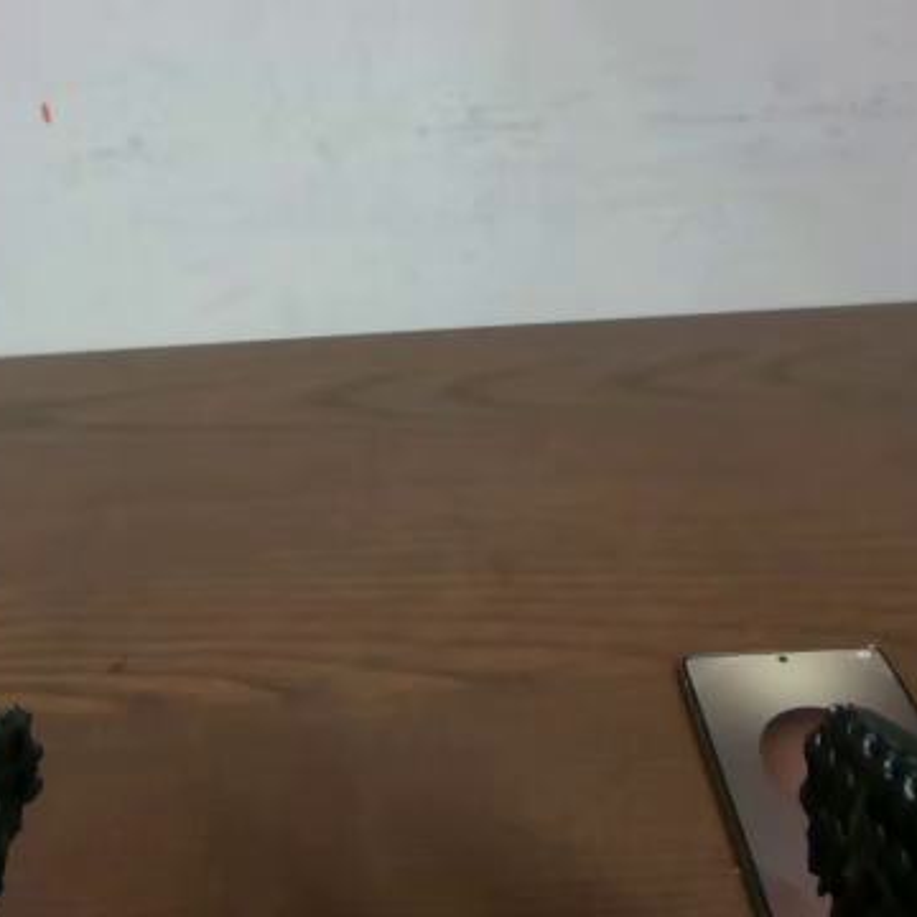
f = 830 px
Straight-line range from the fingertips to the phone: 24.7 cm.
